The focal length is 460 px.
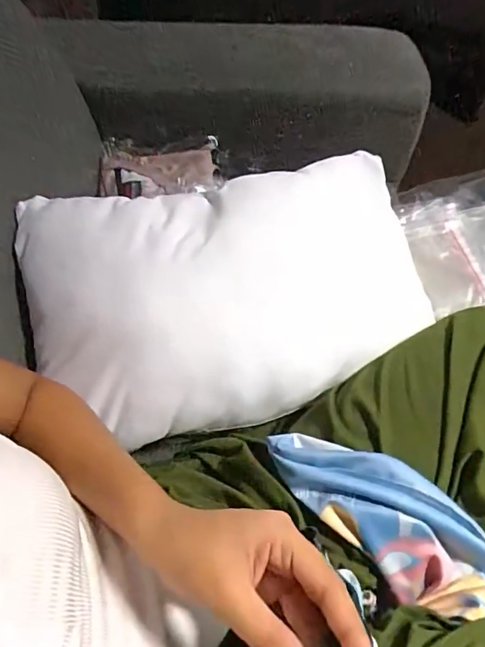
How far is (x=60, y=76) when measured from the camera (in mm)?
680

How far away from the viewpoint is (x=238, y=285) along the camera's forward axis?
426mm

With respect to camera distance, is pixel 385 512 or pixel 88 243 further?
pixel 88 243

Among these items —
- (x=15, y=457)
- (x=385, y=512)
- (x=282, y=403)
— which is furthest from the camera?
(x=282, y=403)

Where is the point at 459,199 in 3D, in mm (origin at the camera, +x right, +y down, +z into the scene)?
(320, -183, 676)

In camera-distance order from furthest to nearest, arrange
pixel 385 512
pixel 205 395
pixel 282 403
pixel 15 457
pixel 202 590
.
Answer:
pixel 282 403 → pixel 205 395 → pixel 385 512 → pixel 15 457 → pixel 202 590

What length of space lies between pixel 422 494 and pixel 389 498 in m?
0.031

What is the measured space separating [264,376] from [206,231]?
15.5 centimetres

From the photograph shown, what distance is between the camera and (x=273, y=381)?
1.535 feet

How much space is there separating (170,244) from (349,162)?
0.947 ft

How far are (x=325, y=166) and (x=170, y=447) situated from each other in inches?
14.91

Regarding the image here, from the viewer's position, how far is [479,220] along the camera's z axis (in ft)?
2.170

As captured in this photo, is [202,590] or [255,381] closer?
[202,590]

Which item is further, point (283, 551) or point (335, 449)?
point (335, 449)

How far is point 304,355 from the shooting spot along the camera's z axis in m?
0.470

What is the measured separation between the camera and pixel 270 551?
0.229 metres

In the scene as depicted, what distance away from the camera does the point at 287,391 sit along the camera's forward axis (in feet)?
1.592

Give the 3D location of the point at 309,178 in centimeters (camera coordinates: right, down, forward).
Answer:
(7.7, -16.6, 53.0)

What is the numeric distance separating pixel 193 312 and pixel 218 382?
0.075m

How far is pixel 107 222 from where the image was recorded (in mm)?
465

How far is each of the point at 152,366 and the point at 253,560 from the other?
22.1 centimetres

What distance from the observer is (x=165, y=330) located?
414mm

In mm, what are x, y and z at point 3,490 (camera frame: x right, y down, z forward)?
(-118, 83, 224)
